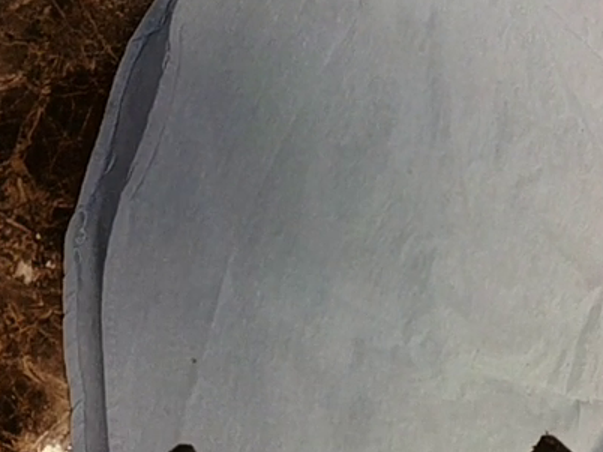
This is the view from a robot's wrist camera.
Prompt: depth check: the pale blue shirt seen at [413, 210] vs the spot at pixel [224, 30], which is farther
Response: the pale blue shirt seen at [413, 210]

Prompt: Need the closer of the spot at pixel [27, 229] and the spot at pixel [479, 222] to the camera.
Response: the spot at pixel [27, 229]

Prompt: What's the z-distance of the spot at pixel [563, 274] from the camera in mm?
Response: 297 millimetres

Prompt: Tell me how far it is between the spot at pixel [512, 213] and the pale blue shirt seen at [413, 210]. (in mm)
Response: 77 millimetres

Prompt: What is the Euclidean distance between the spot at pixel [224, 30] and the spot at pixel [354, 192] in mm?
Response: 91 millimetres

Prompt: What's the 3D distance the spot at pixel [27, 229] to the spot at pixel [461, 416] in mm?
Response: 233 millimetres

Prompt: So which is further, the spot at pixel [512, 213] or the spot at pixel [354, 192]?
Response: the spot at pixel [512, 213]

